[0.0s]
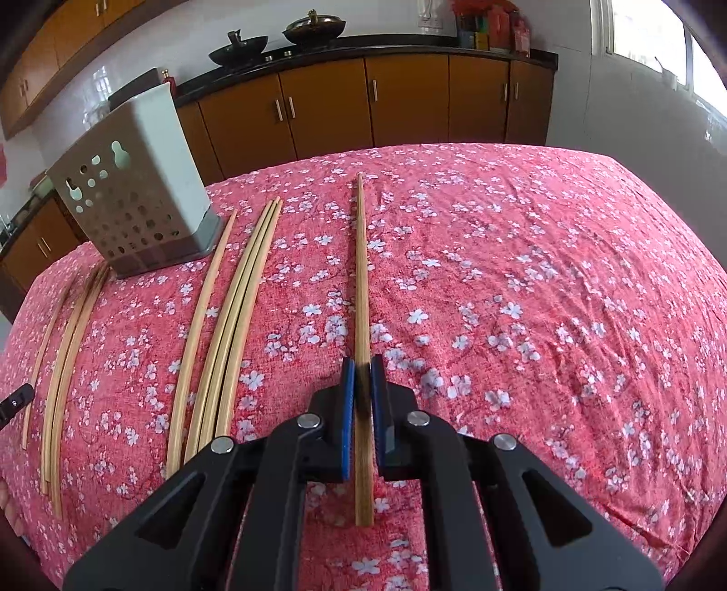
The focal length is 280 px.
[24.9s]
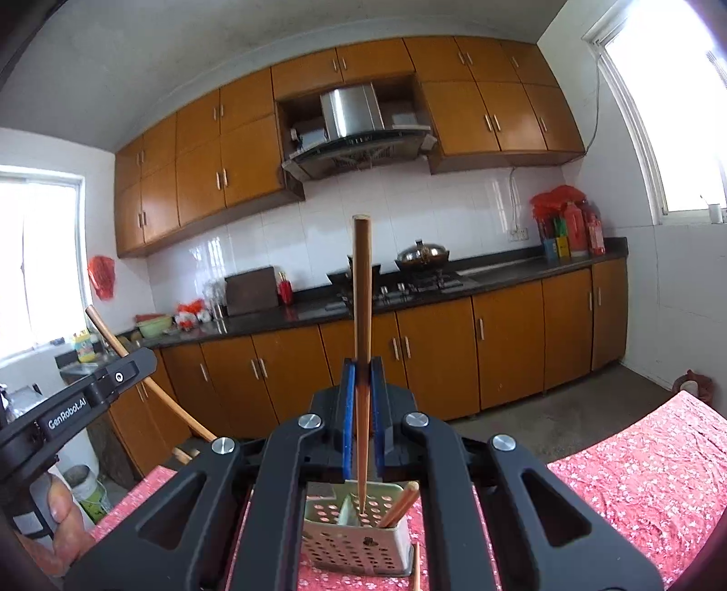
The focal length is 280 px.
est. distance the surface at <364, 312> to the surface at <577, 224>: 1.887 m.
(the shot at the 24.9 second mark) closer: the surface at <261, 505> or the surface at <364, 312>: The surface at <261, 505>.
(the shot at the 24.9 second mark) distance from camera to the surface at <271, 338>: 1.391 m.
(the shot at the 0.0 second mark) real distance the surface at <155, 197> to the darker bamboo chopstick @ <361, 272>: 0.164 m.
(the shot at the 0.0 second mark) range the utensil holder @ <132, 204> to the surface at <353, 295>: 0.187 m.
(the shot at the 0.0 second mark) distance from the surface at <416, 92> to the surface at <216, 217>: 1.290 m.
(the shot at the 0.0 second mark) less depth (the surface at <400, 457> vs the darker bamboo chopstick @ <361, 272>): The surface at <400, 457>.
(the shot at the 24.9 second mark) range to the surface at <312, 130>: 1.764 m.
